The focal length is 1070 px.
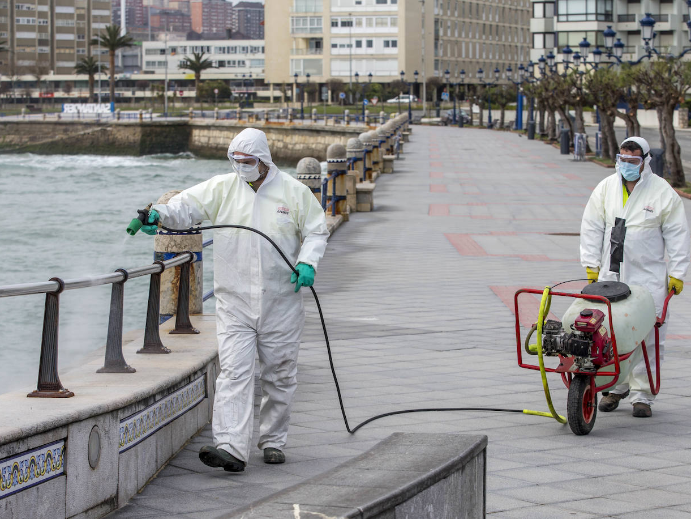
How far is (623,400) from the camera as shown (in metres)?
6.99

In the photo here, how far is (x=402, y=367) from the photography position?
787 centimetres

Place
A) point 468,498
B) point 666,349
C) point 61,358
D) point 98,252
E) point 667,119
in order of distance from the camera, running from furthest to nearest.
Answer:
point 98,252
point 667,119
point 61,358
point 666,349
point 468,498

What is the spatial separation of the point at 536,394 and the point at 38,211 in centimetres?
4222

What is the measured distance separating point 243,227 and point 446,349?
3.76 metres

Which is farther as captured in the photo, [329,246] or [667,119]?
[667,119]

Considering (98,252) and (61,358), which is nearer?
(61,358)

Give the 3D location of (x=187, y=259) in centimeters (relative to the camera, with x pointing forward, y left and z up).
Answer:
(637, 94, 0)

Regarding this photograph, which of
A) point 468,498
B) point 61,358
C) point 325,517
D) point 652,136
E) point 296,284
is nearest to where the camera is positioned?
point 325,517

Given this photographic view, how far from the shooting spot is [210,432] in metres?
6.05

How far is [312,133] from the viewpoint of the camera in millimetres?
74749

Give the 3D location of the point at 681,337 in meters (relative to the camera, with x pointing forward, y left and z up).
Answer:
(9.27, -2.92, -0.68)

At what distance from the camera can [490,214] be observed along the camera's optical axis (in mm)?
20126

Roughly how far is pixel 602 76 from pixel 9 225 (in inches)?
905

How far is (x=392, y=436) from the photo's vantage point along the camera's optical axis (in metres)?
3.98

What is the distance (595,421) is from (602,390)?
21cm

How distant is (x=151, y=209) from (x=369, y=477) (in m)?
2.37

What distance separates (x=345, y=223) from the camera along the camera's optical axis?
18.4 m

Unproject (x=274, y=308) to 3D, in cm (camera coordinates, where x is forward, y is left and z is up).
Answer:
(524, 35, -24)

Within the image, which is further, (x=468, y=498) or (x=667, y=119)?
(x=667, y=119)

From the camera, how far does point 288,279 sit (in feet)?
17.3

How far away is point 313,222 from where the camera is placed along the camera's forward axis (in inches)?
213

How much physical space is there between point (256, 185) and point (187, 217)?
0.38 metres
